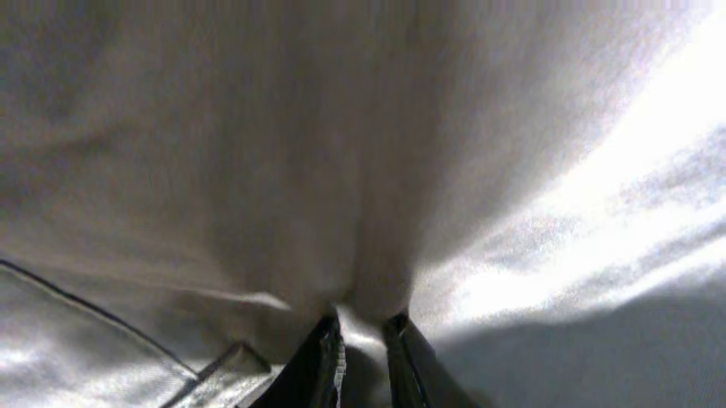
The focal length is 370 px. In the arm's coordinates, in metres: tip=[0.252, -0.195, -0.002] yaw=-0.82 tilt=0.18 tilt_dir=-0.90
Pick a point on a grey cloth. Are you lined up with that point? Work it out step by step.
Grey cloth: pixel (339, 147)
Spot straight below the gripper: (356, 311)
Offset right in the image ~ -0.004 m
Offset up in the image ~ 0.047 m
Image right, in the arm's axes = (cos(yaw), sin(yaw)) = (cos(-0.82), sin(-0.82)) = (0.682, -0.731)
Image up, in the arm's axes = (-sin(yaw), cos(yaw)) = (0.731, 0.682)
Move = offset right * image right + offset up * image up = -0.004 * (0.682, -0.731) + 0.047 * (0.731, 0.682) = (0.032, 0.035) m
Target = tip + move = (0.252, -0.195) + (0.032, 0.035) = (0.284, -0.160) m
Distance to move = sqrt(0.032**2 + 0.035**2) = 0.047 m
Lined up (within 0.02 m)? 0.047 >= 0.02, so no
